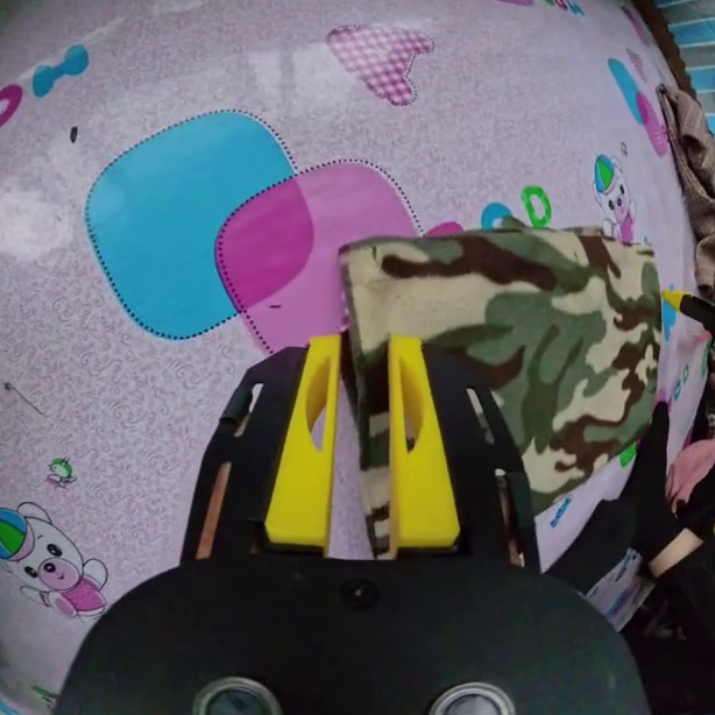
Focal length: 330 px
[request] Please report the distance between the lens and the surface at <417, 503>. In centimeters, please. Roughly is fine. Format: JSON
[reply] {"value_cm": 7}
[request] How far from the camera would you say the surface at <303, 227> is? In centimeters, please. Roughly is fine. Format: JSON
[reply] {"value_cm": 20}
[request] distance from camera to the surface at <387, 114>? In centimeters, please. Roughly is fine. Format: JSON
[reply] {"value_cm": 20}
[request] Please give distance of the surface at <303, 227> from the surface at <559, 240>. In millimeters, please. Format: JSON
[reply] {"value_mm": 212}
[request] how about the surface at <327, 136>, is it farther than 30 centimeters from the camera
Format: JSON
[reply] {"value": false}
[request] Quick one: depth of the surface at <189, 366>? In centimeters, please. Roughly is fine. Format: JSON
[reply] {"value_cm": 19}
